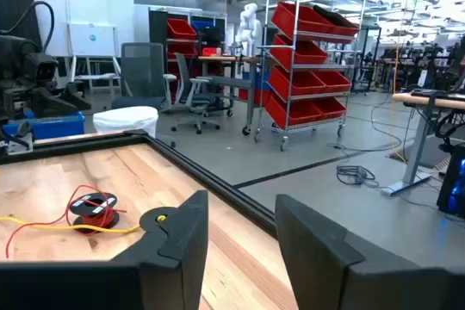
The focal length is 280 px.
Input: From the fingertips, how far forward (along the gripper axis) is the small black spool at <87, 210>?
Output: The small black spool at <87, 210>: 251mm.
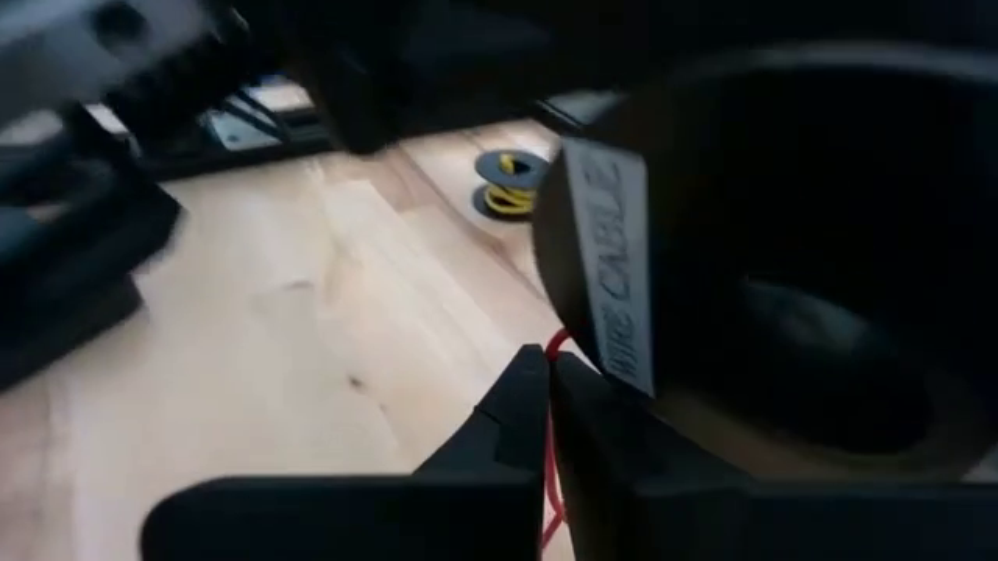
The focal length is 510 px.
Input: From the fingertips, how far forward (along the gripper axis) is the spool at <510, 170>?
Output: The spool at <510, 170>: 331mm.
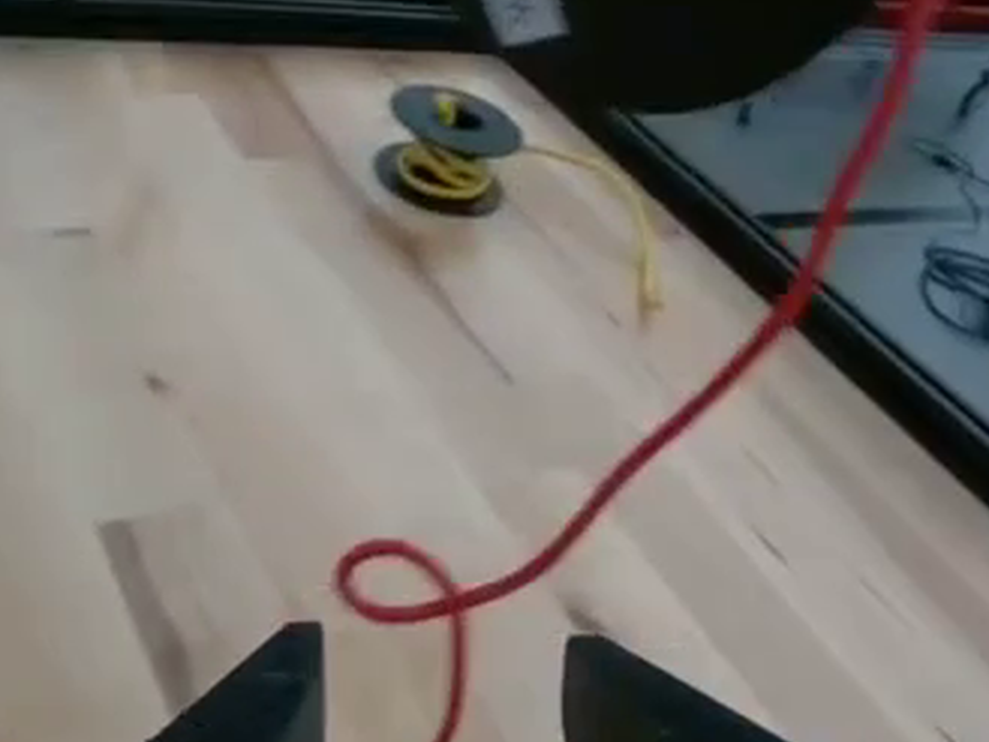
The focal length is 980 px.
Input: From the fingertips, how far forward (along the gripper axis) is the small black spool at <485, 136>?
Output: The small black spool at <485, 136>: 408mm.
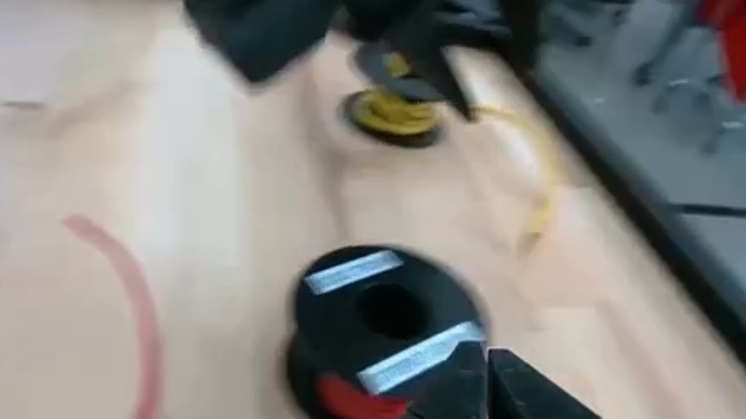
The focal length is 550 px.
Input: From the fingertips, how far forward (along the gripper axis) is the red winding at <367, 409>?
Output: The red winding at <367, 409>: 46mm.
